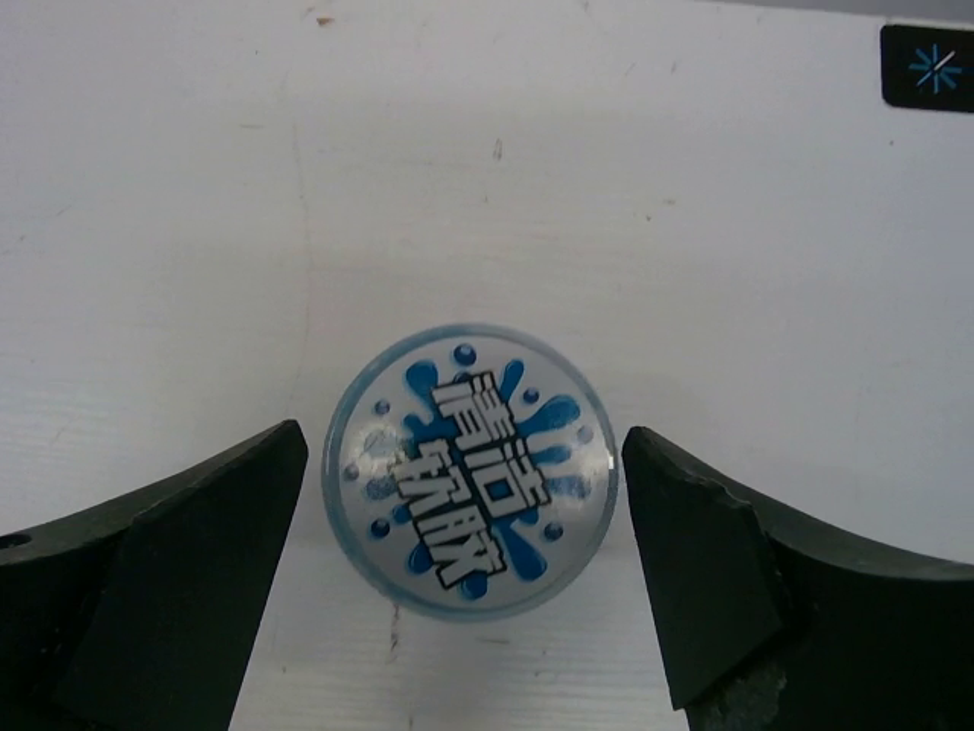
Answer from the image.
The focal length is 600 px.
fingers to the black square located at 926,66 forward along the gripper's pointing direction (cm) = 15.3
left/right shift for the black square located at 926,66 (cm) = right: 17.2
